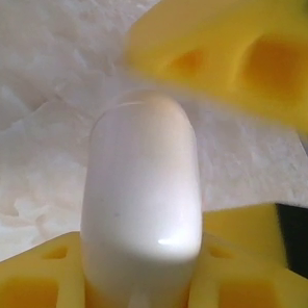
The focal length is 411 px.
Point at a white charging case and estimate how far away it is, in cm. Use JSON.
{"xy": [139, 187], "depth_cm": 6.4}
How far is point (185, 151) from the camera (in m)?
0.073
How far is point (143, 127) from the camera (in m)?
0.074
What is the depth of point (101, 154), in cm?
7.3
